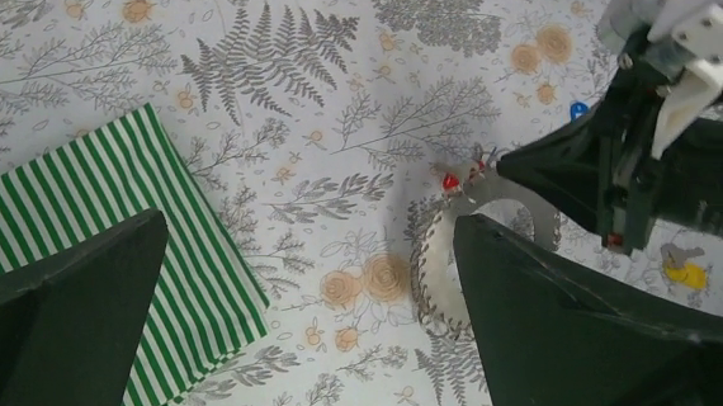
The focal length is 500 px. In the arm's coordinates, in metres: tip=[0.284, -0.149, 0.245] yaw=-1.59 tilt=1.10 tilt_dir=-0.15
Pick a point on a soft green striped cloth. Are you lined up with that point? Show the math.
Soft green striped cloth: at (123, 169)
Where the gripper would land if lowered vertically: (231, 249)
Offset right in the image ~ -0.079 m
Offset up in the image ~ 0.055 m
Image right, in the arm's axes = (cos(yaw), sin(yaw)) = (cos(-1.59), sin(-1.59)) = (-0.019, -1.000)
Image up, in the arm's axes = (-sin(yaw), cos(yaw)) = (1.000, -0.019)
Move = offset right * image right + offset up * image up = -0.079 * (-0.019, -1.000) + 0.055 * (1.000, -0.019) = (0.057, 0.078) m
New position = tip + move = (0.284, -0.149) + (0.057, 0.078) = (0.341, -0.071) m
Distance to move = sqrt(0.057**2 + 0.078**2) = 0.097 m
Lined up (within 0.02 m)? 0.097 >= 0.02, so no
